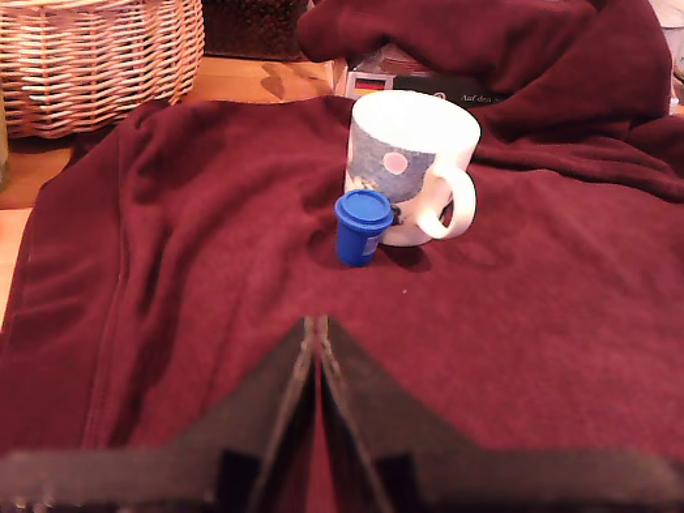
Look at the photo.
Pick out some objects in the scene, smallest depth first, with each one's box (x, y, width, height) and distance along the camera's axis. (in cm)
white mug: [345, 90, 135, 157]; 35.4 cm
small blue container: [335, 189, 58, 77]; 35.7 cm

